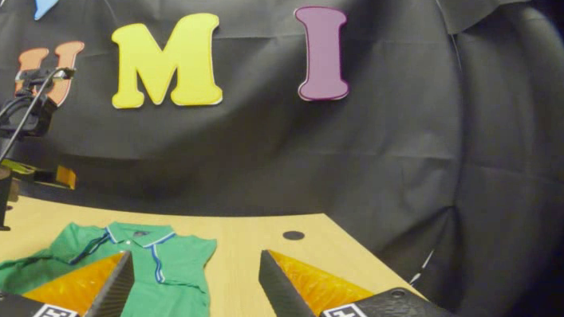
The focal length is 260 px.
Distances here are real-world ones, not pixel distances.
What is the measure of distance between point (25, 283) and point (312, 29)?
0.926 m

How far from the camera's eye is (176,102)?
25.33 inches

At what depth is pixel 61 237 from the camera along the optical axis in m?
0.379

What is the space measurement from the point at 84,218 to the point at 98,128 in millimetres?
318

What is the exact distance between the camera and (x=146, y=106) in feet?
2.091

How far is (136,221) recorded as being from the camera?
1.873 feet

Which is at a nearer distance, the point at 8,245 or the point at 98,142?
the point at 8,245

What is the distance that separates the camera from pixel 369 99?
26.97 inches

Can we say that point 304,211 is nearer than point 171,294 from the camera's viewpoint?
No

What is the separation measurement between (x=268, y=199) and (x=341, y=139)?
283 mm

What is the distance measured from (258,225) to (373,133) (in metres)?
0.425

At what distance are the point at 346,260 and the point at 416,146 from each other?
0.404 meters

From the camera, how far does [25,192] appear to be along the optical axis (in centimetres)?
58.5

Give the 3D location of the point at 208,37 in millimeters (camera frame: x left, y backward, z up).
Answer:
(184, -625, 390)

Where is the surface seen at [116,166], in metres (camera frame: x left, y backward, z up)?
(0.482, -0.642, -0.032)

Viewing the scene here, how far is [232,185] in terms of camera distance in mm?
716

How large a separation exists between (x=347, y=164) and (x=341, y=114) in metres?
0.159

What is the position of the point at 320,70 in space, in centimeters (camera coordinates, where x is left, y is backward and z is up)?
(-11.7, -65.3, 26.1)

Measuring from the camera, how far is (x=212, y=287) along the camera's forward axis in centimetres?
37.8

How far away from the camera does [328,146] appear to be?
717mm

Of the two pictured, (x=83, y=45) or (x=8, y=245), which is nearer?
(x=8, y=245)
